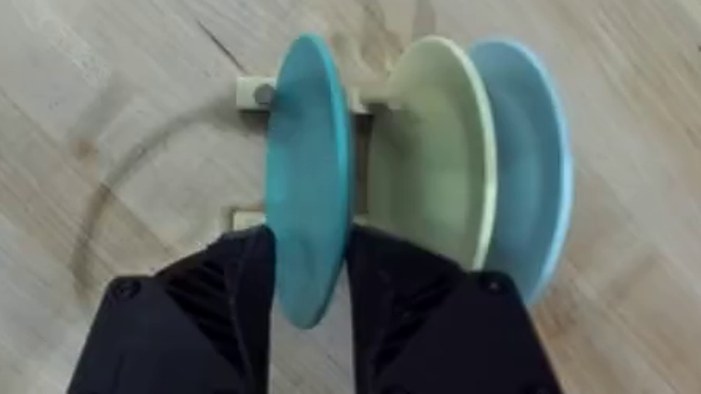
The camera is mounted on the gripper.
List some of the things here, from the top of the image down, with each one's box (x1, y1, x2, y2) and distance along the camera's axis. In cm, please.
pale green plate: [367, 36, 498, 269]; 21.9 cm
light blue plate: [469, 41, 573, 307]; 18.9 cm

